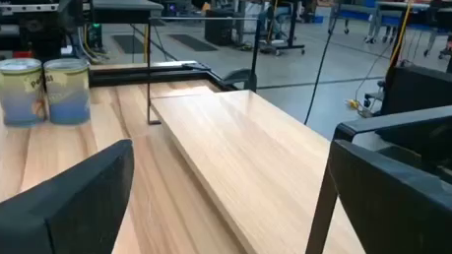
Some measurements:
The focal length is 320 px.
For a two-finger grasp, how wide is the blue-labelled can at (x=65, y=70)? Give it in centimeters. approximately 6 cm
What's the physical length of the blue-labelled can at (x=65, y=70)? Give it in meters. approximately 0.11 m
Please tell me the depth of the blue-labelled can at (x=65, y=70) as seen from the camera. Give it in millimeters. approximately 500 mm
